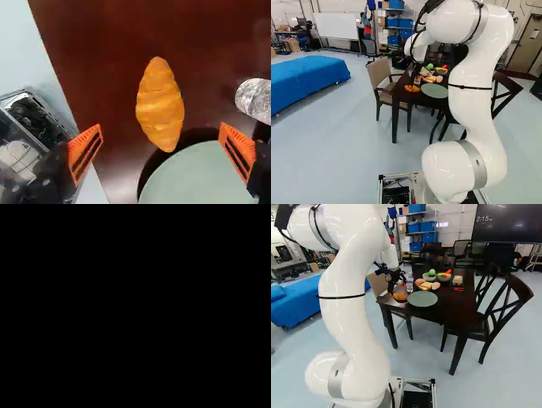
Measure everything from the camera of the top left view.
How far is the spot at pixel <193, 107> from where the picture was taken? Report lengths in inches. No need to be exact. 9 inches
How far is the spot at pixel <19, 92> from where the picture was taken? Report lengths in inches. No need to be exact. 34 inches
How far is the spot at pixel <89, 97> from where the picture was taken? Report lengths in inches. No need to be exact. 9 inches
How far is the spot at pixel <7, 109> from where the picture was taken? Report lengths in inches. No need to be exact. 35 inches
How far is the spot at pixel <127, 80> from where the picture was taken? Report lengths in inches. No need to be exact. 9 inches
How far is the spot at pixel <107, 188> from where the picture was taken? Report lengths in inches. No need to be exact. 11 inches
